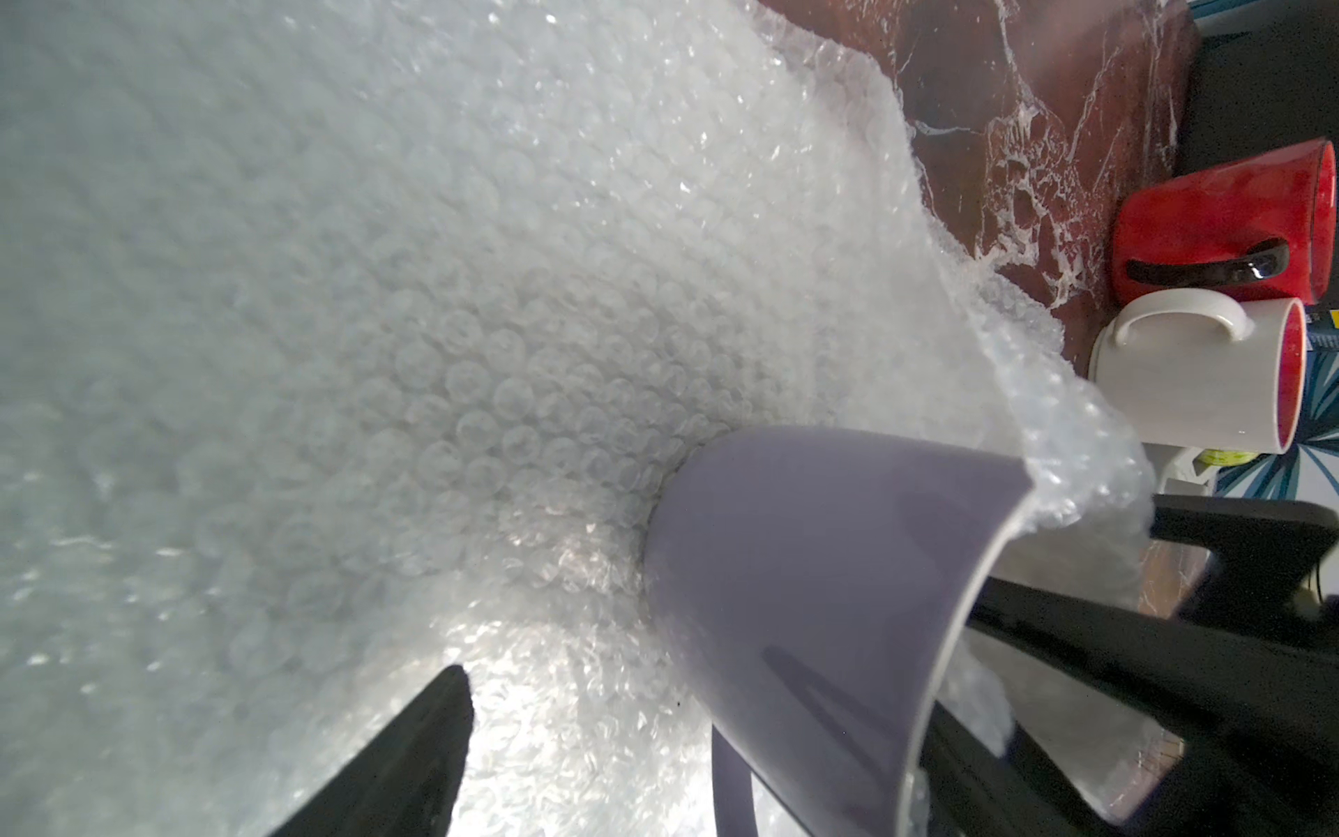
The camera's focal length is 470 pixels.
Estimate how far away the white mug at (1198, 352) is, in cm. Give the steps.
True size ≈ 9.4 cm
Edge pixels: (1189, 446), (1205, 290)
Size in pixels = √((1205 - 1189)² + (446 - 290)²) = 157 px
Depth = focal length · true size / size in pixels = 470 · 9.4 / 157 = 28.1 cm
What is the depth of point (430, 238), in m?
0.10
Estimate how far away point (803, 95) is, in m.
0.16
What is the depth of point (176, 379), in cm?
8.1
